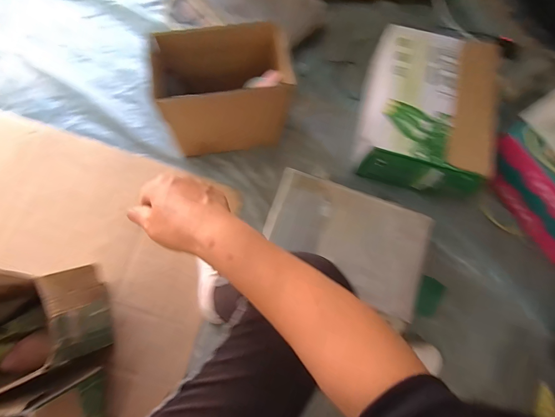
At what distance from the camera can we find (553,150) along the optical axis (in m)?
0.758

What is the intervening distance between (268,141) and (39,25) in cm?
76.8

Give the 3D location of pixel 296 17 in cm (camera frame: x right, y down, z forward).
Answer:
(5.0, -52.3, 88.2)

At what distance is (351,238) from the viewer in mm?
684

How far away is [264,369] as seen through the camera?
342 millimetres

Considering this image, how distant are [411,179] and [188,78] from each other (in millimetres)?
555

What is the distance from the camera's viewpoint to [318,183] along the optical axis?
71.3 centimetres

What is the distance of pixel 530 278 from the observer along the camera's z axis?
80.3 cm

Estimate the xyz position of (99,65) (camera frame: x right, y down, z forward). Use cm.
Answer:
(-49.9, -39.9, 86.3)

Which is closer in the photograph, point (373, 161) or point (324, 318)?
point (324, 318)

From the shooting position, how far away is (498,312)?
0.820 metres

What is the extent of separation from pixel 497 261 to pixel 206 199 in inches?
32.85

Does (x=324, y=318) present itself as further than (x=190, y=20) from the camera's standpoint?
No

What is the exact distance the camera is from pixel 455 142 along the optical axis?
2.398 feet

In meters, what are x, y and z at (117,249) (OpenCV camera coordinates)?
(-0.382, 0.099, 0.742)

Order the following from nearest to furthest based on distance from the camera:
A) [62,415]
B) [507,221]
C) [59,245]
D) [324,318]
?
[324,318]
[62,415]
[59,245]
[507,221]

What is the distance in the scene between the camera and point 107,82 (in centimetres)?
86.0

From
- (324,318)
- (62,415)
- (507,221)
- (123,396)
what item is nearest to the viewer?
(324,318)

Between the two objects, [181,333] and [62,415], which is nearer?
[62,415]

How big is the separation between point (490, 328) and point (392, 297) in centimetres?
34.4

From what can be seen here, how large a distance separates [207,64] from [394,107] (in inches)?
16.93

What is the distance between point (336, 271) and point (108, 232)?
59.7 cm

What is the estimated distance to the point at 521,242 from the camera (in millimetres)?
818
